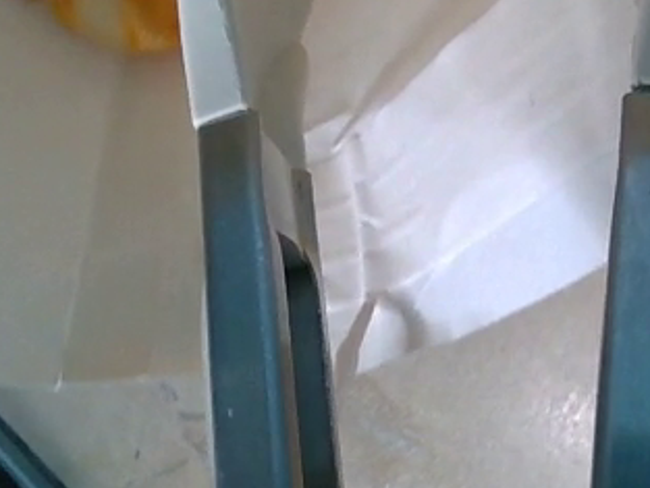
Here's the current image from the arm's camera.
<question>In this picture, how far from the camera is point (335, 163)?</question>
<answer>Approx. 24.1 cm</answer>
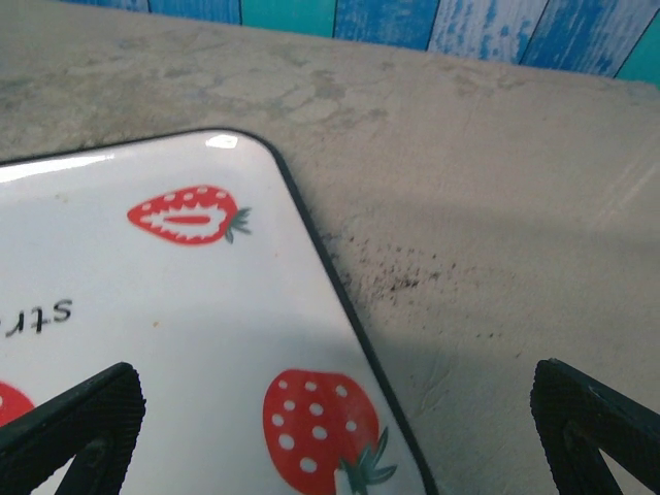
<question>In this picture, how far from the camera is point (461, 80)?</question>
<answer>Approx. 36.1 cm</answer>
